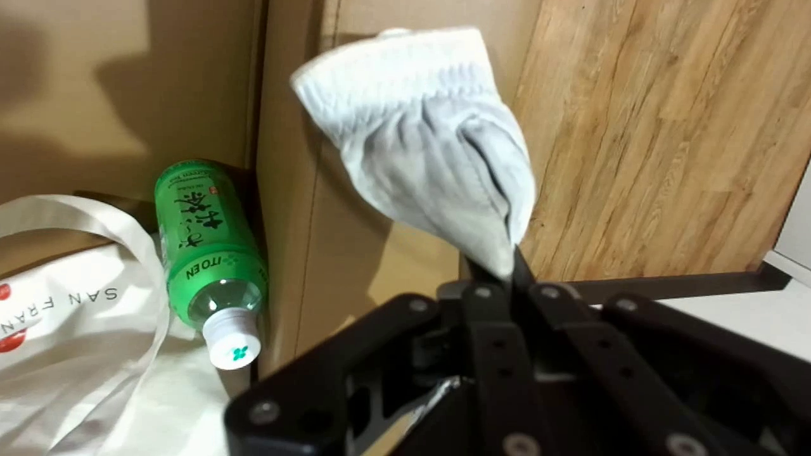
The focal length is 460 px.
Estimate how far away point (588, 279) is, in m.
1.44
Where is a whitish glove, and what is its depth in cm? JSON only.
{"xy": [398, 94], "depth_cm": 15.9}
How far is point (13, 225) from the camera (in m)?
0.34
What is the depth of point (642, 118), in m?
1.23
